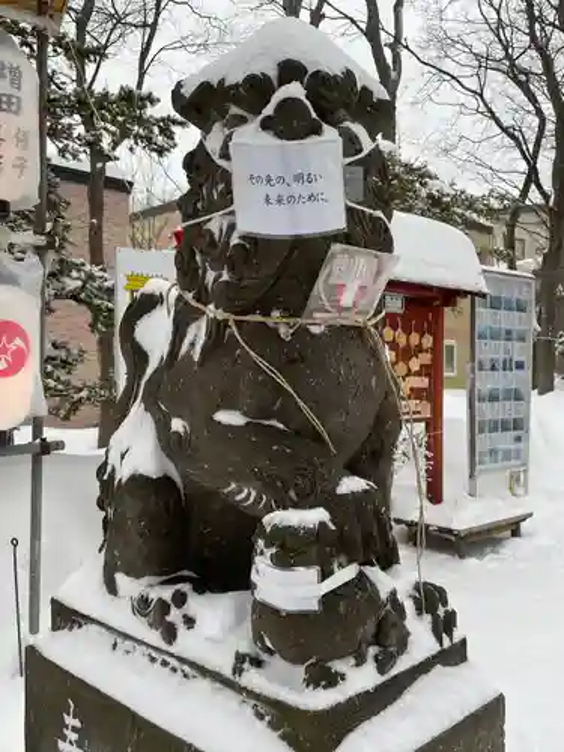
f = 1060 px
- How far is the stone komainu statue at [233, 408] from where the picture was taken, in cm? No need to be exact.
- It's 181 cm away.
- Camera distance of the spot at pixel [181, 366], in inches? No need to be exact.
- 74 in, roughly.
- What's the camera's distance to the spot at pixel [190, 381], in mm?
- I'd estimate 1863 mm.
